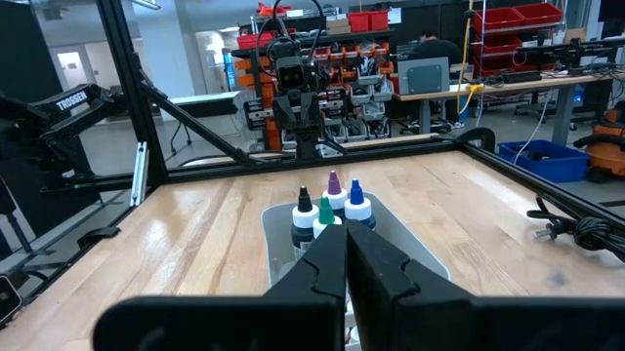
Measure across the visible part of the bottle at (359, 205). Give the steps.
Real size: about 2.8 cm
Edge pixels: (344, 210), (371, 202)
Apparent size = sqrt((371 - 344)^2 + (210 - 202)^2) = 28 px
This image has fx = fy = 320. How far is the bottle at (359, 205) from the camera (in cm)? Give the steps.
Distance = focal length * real size / apparent size = 320 * 2.8 / 28 = 32.0 cm
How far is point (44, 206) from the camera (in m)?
2.37
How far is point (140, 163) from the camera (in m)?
0.68
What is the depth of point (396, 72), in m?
2.25
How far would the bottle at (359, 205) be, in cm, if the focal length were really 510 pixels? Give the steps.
Distance = focal length * real size / apparent size = 510 * 2.8 / 28 = 51.0 cm
